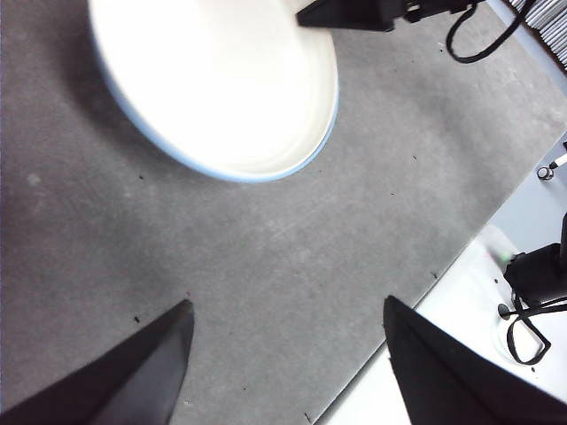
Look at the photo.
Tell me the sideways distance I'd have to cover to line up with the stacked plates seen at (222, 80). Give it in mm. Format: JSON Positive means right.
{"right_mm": -56}
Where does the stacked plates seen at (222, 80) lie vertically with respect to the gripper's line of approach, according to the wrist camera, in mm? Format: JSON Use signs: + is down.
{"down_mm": -58}
